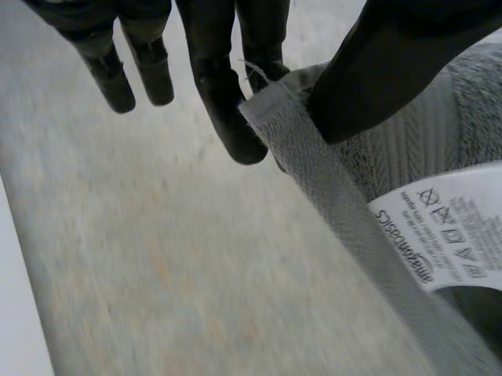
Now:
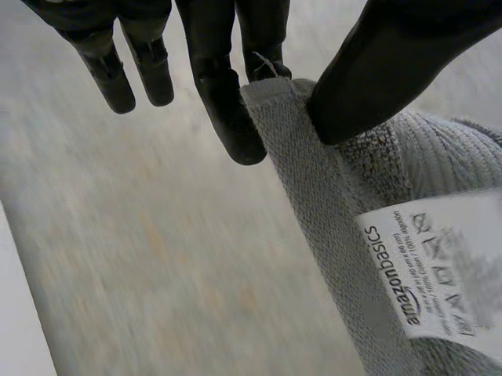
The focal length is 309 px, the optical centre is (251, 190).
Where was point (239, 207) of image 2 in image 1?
[243, 234]
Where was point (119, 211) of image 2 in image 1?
[126, 237]
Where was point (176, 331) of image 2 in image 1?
[178, 358]
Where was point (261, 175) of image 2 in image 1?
[264, 199]
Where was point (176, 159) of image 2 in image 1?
[182, 185]
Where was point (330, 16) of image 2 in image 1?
[336, 42]
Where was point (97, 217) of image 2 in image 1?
[105, 242]
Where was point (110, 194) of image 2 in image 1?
[118, 219]
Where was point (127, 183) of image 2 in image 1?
[134, 209]
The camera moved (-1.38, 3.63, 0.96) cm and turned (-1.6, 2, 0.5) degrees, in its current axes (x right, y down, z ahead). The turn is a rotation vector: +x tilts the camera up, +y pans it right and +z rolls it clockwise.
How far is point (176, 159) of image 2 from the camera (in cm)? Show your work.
In image 1: (182, 185)
Lens distortion: small
Corrected for the turn = (182, 185) rotated by (1.6, -2, -0.5) degrees = (170, 177)
Disparity in y = 177 - 159 = 18 px
Pixels from centre = 177 - 190 = -13 px
Depth = (focal length * move down - pixels from centre * move ahead) / disparity = (309 * 3.63 - (-13) * 0.96) / 18 = (1121.67 - (-12.48)) / 18 = 1134.15 / 18 = 63.0 cm
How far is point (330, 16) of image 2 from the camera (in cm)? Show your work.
In image 1: (336, 42)
Lens distortion: small
Corrected for the turn = (336, 42) rotated by (1.6, -2, -0.5) degrees = (324, 32)
Disparity in y = 32 - 16 = 16 px
Pixels from centre = 32 - 190 = -158 px
Depth = (focal length * move down - pixels from centre * move ahead) / disparity = (309 * 3.63 - (-158) * 0.96) / 16 = (1121.67 - (-151.68)) / 16 = 1273.35 / 16 = 79.6 cm
